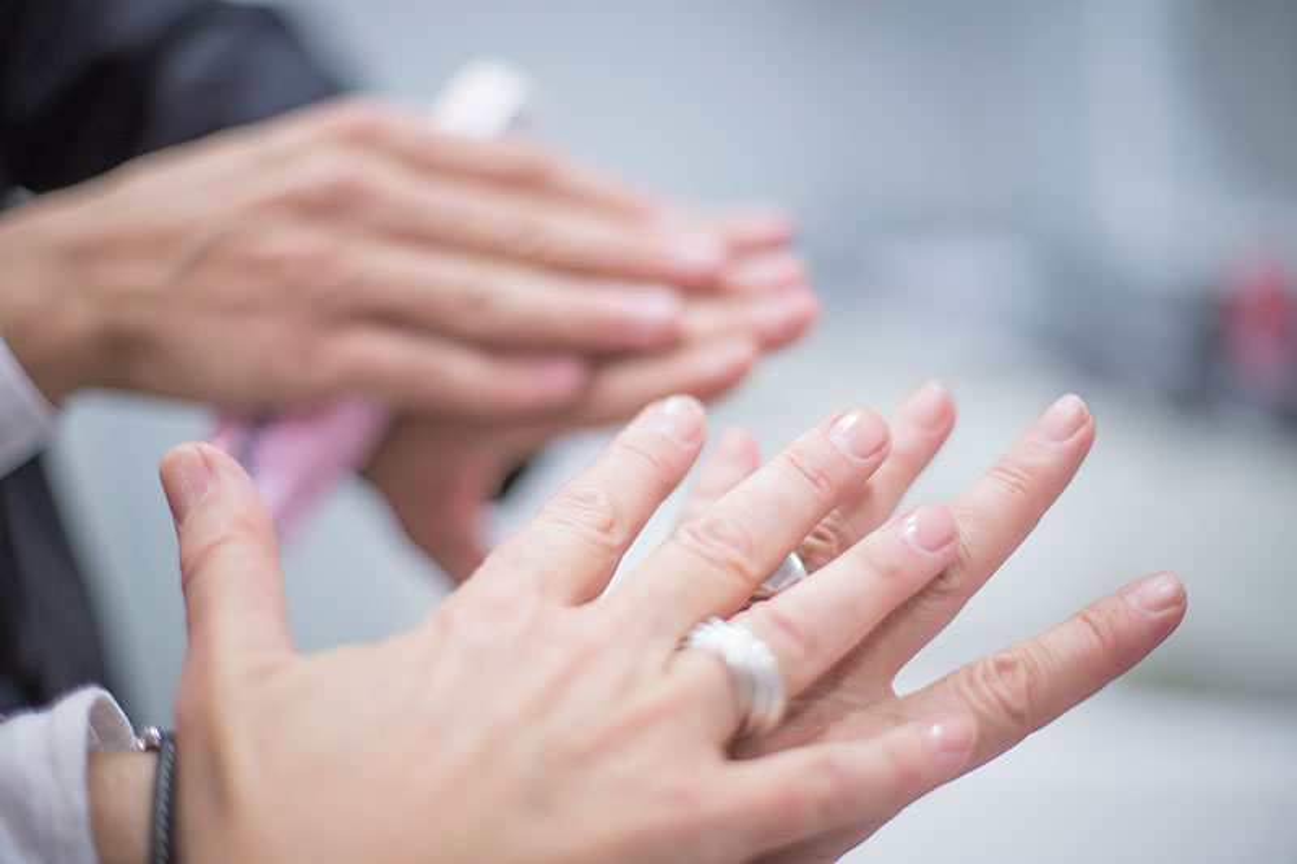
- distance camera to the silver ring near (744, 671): 0.20 m
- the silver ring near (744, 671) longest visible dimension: 0.02 m
